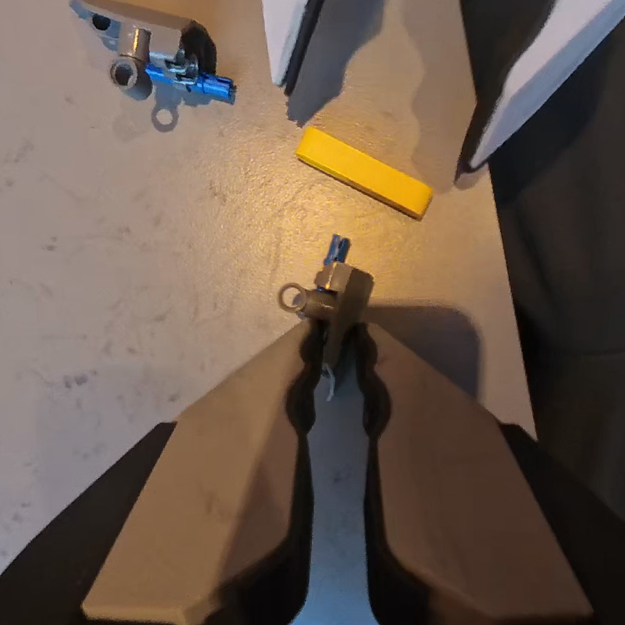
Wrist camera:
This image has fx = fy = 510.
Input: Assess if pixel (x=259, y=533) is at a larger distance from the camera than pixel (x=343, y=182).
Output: no
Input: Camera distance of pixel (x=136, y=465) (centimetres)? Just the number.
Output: 8.5
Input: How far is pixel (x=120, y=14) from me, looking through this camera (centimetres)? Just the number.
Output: 13.4
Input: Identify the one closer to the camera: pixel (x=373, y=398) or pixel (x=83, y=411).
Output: pixel (x=373, y=398)
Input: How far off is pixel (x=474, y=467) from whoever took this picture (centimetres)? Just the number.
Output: 8.2
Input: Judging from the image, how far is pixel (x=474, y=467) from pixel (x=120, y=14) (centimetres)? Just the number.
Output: 13.0
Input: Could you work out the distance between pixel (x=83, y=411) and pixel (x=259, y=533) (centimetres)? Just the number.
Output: 11.1
